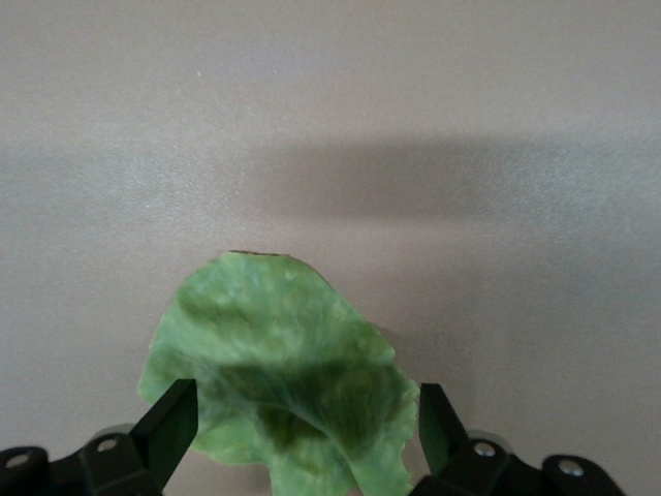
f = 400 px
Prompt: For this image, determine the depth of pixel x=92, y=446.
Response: In camera coordinates, pixel x=92, y=446 has a depth of 10.5 cm.

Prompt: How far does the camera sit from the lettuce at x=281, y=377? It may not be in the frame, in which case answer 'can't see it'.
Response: The lettuce at x=281, y=377 lies at roughly 15.7 cm from the camera.

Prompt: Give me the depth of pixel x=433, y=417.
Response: Seen from the camera, pixel x=433, y=417 lies at a depth of 12.9 cm.

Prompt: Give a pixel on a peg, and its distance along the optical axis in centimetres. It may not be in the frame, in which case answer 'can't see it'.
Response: can't see it

